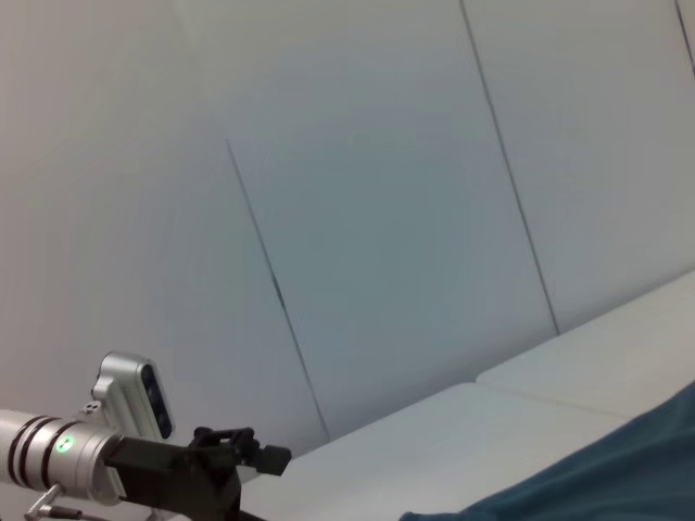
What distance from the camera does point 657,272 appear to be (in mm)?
1164

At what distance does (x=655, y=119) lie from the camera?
3.808 feet

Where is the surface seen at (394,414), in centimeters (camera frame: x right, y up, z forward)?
(6.0, -22.0, 96.5)

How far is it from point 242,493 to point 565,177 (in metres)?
0.717

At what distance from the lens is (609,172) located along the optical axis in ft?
3.733

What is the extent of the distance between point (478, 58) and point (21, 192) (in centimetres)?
70.3

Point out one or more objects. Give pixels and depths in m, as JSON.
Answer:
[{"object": "shirt", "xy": [619, 478], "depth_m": 0.528}]

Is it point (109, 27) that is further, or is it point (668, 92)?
point (668, 92)

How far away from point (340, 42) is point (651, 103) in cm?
56.4

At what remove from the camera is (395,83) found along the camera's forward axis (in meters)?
1.024

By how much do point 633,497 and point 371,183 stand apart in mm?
625

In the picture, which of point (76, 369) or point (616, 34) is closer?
point (76, 369)

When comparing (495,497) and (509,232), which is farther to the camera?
(509,232)

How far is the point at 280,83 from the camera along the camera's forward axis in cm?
96.5

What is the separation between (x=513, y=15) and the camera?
107.9 centimetres

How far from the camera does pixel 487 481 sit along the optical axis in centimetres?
63.7

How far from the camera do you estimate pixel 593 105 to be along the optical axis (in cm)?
112.6

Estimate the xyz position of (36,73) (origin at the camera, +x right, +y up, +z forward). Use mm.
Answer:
(-406, 245, 851)
